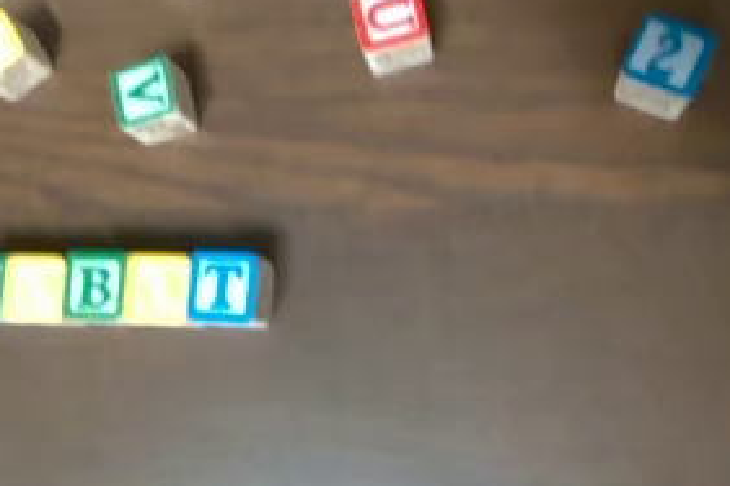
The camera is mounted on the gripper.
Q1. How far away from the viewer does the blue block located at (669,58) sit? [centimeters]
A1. 34.2

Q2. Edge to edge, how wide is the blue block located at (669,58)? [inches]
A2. 1.2

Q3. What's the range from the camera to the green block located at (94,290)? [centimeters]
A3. 37.9

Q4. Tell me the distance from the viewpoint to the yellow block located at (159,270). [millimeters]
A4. 374

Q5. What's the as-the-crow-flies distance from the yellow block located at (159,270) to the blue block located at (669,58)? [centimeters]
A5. 23.3

